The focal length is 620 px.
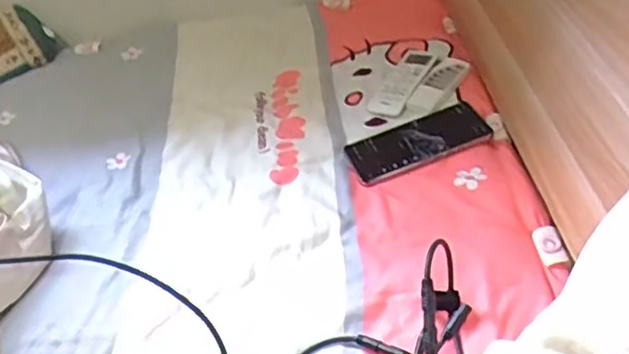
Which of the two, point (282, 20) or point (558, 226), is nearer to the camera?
point (558, 226)

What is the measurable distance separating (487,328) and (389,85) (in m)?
0.38

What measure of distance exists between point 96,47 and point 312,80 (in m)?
0.41

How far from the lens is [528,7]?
67.8cm

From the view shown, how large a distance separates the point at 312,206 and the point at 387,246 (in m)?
0.11

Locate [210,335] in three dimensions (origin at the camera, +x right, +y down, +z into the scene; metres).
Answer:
(-0.093, 0.141, 0.554)

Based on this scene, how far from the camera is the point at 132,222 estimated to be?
73.4 centimetres

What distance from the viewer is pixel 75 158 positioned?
33.91 inches

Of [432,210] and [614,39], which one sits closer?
[614,39]

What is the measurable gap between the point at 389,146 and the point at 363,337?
0.27 meters

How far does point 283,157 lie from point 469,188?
9.29 inches

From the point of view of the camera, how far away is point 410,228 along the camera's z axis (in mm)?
647

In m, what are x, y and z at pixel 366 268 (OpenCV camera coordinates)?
(0.052, 0.090, 0.613)

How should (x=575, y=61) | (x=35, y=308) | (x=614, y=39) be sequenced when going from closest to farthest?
1. (x=614, y=39)
2. (x=575, y=61)
3. (x=35, y=308)

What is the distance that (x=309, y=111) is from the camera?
0.84 metres

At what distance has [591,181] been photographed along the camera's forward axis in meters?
0.54

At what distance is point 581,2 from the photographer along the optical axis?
558 millimetres

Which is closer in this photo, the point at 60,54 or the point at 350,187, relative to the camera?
the point at 350,187

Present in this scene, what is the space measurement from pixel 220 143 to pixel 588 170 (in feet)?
1.51

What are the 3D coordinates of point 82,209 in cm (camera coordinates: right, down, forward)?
(-28.7, 4.0, 77.1)

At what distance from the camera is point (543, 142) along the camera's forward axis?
64.5 cm

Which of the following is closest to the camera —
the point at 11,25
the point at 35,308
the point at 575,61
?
the point at 575,61

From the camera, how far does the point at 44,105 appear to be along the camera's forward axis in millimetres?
954
